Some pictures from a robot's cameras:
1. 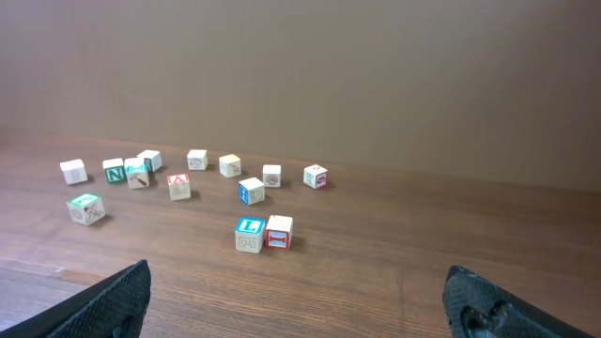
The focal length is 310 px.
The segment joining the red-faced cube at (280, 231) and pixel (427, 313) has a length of 183 mm.
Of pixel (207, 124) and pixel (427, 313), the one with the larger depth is pixel (207, 124).
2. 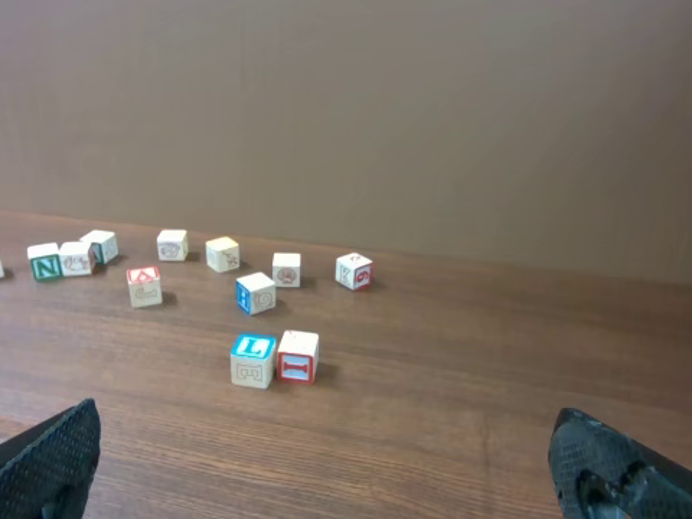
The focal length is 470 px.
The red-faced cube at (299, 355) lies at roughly 375 mm from the camera.
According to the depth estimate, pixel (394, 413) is 364 mm from the camera.
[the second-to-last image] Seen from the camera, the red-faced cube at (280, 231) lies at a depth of 376 mm.
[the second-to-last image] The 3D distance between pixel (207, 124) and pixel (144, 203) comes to 235 mm.
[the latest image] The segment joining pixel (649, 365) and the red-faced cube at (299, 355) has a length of 327 mm.
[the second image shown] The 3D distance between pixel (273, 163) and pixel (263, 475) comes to 403 mm.
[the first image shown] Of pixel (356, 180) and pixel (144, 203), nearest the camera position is pixel (144, 203).
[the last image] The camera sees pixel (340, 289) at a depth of 533 mm.
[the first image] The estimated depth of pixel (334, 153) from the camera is 626 mm.
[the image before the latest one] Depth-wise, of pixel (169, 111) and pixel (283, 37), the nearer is pixel (283, 37).
